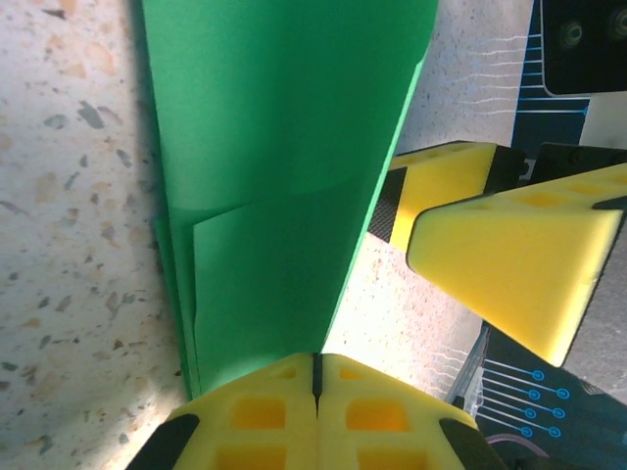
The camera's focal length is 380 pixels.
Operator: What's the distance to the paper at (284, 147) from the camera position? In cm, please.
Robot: About 9.3 centimeters
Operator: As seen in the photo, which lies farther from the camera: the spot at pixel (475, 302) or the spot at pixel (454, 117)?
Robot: The spot at pixel (454, 117)
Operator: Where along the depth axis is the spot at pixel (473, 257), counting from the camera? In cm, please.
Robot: About 8.7 centimeters
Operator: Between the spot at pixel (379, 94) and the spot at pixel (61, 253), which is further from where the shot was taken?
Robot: The spot at pixel (379, 94)
